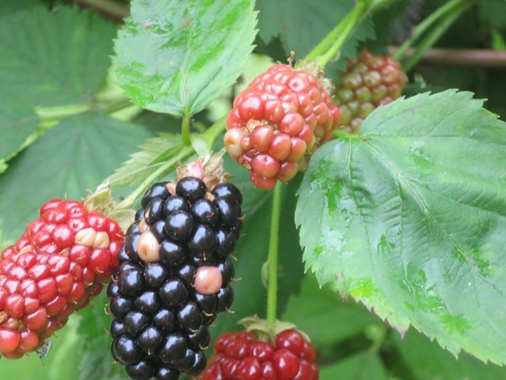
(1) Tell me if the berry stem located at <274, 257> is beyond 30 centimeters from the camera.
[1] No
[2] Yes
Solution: [1]
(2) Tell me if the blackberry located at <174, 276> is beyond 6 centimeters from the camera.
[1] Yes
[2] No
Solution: [1]
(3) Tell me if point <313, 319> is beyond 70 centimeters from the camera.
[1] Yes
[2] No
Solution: [2]
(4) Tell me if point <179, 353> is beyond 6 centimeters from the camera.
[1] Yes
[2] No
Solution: [1]
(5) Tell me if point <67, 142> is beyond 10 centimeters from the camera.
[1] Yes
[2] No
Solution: [1]
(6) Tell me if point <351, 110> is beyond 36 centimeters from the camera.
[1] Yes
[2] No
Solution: [2]
